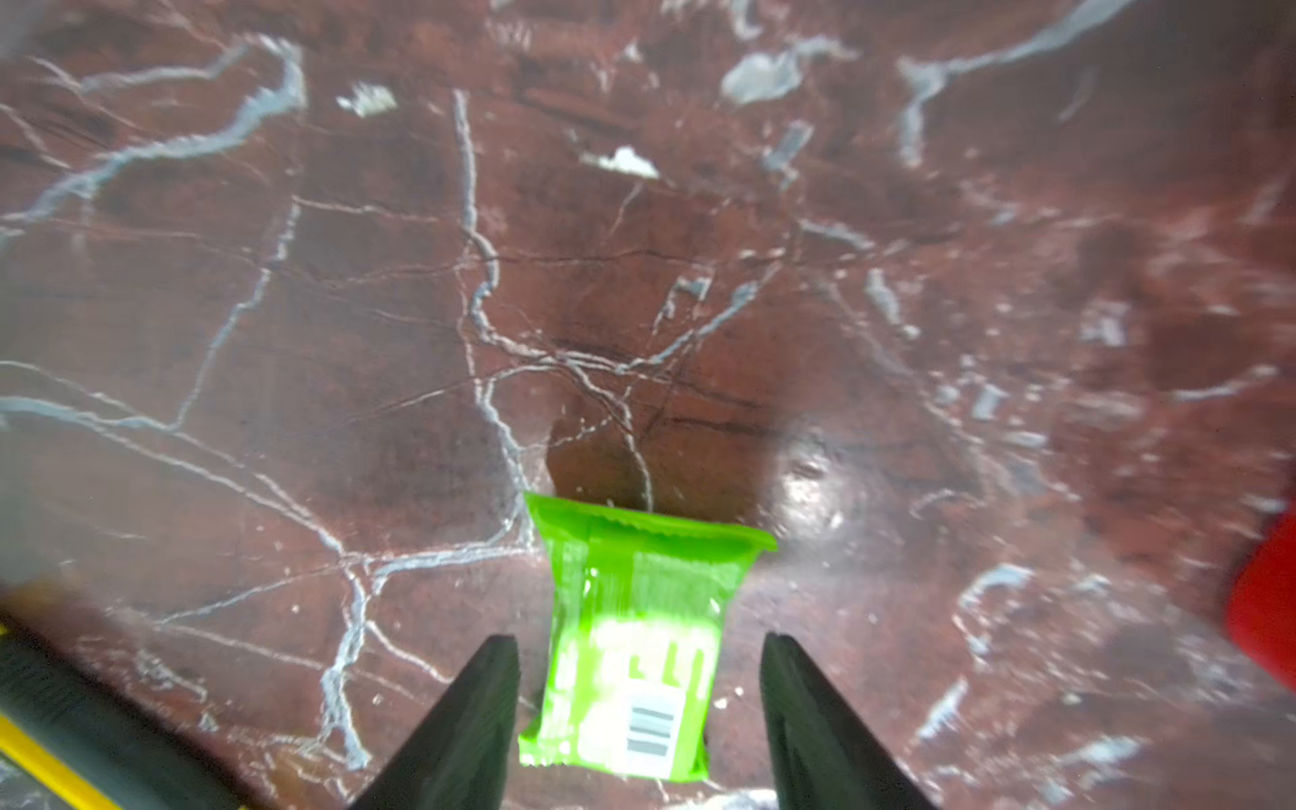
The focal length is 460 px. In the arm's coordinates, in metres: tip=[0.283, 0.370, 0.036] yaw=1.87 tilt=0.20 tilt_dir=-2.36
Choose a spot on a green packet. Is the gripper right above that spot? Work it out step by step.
Green packet: pixel (650, 575)
Going straight down, the gripper lands at: (642, 628)
Gap right in the image ≈ 0.001 m
Gap up in the image ≈ 0.013 m
Image right, in the arm's axes = (cos(yaw), sin(yaw)) = (cos(1.87), sin(1.87)) = (-0.295, 0.956)
Image up, in the arm's axes = (-sin(yaw), cos(yaw)) = (-0.956, -0.295)
Move = gap right × image right + gap up × image up = 0.001 × (-0.295, 0.956) + 0.013 × (-0.956, -0.295) = (-0.013, -0.003) m
Target = tip + move = (0.283, 0.370) + (-0.013, -0.003) = (0.270, 0.367) m
Length of the move = √((-0.013)² + (-0.003)²) = 0.013 m
Lined up (within 0.02 m)? 0.013 < 0.02, so yes
